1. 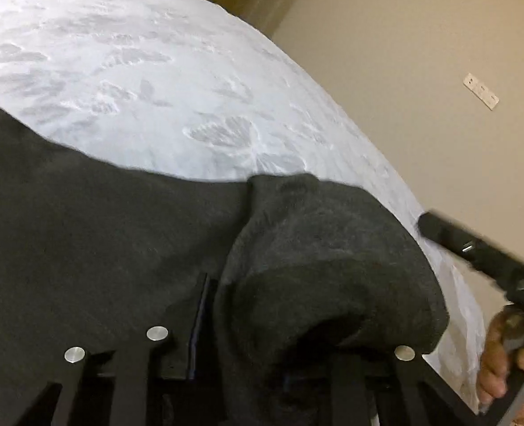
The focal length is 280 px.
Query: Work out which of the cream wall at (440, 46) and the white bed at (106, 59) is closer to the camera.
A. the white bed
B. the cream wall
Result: A
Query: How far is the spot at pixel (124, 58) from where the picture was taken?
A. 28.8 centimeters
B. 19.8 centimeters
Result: A
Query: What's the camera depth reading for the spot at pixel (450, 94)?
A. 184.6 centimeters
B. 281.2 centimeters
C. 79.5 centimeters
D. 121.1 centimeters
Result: D
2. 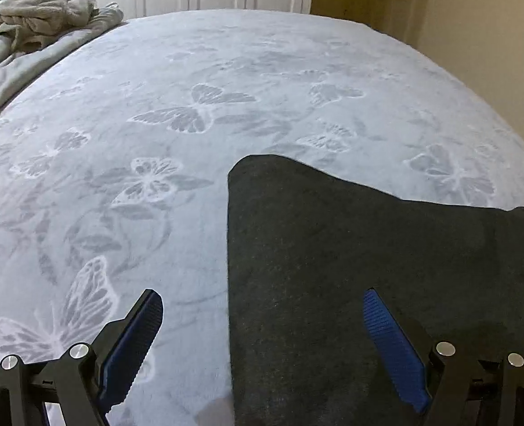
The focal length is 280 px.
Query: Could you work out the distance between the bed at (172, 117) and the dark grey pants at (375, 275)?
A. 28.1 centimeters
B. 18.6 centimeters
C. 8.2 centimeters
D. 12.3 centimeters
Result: A
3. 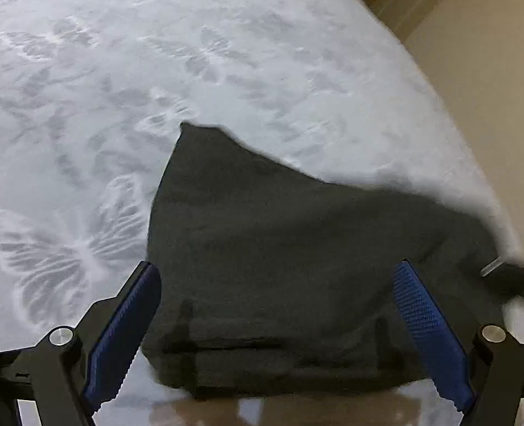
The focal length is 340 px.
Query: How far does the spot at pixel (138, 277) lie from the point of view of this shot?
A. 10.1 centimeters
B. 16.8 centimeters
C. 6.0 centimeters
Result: A
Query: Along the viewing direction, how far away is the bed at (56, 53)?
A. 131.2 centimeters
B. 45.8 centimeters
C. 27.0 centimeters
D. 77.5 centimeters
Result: C
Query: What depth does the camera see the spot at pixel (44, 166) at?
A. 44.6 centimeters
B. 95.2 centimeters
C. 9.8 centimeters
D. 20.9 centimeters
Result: D
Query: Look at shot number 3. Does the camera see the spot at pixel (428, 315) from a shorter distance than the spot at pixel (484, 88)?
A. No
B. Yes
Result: B
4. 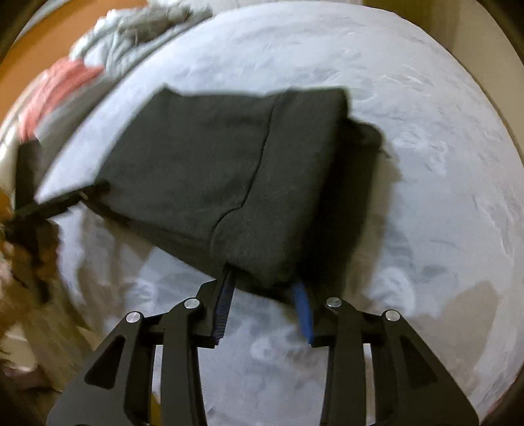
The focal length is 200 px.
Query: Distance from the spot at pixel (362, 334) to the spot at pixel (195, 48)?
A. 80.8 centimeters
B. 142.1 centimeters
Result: A
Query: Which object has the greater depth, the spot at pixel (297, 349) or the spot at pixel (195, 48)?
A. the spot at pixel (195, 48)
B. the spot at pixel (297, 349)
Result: A
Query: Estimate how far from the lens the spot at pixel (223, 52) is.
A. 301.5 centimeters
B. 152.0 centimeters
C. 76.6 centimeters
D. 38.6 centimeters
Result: D
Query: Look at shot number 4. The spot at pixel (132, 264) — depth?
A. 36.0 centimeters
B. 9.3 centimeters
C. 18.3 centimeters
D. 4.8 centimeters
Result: C
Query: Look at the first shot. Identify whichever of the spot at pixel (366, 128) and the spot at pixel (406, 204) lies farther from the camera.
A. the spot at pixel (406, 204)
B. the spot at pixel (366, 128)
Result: B
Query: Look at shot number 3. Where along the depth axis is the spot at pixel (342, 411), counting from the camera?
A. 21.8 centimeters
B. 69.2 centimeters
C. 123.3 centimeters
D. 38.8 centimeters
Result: A
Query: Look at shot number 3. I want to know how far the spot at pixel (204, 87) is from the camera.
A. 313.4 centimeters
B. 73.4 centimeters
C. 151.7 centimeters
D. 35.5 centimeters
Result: D
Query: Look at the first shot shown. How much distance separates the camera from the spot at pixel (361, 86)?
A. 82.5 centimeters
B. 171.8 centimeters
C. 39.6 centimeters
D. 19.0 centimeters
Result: B
